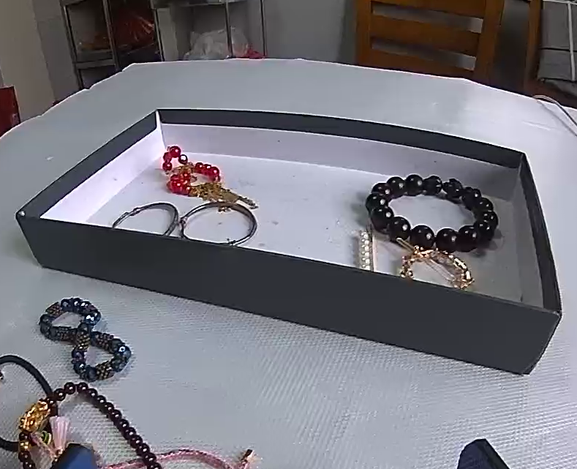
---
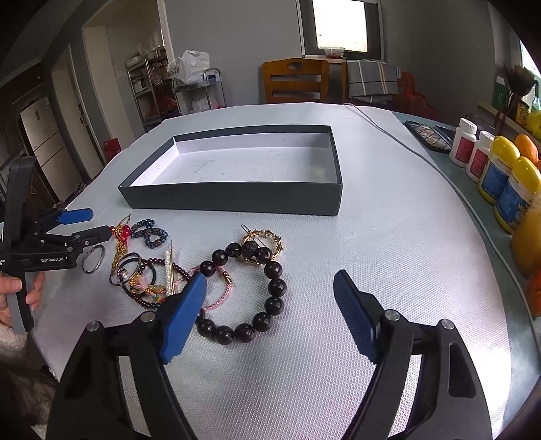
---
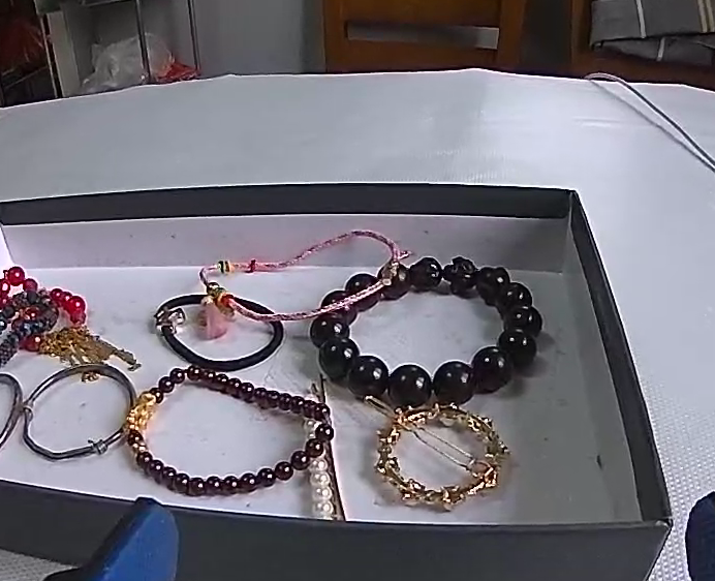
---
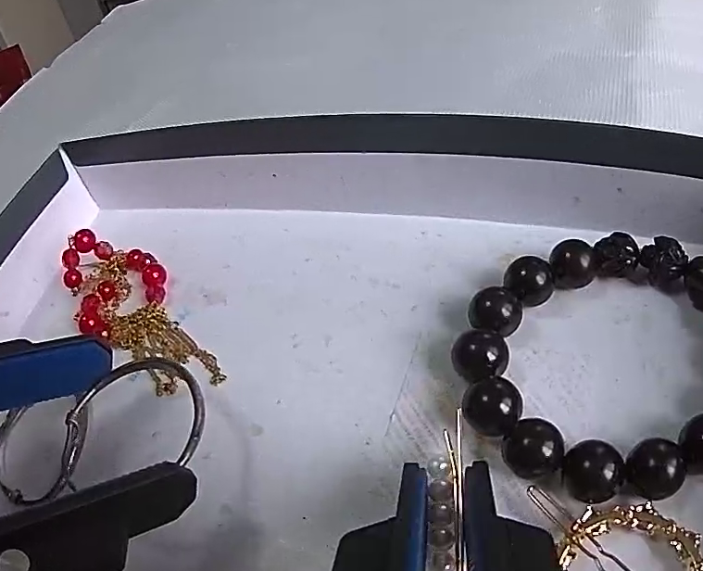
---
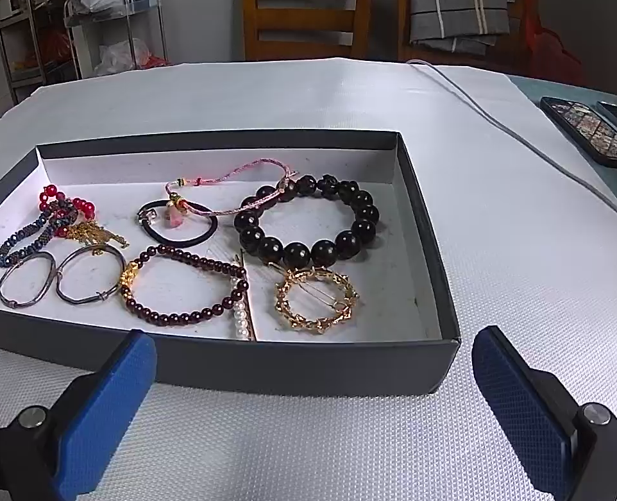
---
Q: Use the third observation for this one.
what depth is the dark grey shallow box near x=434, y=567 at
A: 13.5 cm
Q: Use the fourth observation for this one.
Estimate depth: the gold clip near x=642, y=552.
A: 10.5 cm
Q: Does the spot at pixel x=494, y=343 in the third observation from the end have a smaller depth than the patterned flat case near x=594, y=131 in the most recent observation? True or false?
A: True
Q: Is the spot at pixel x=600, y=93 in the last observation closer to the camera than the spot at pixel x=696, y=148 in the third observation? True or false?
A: False
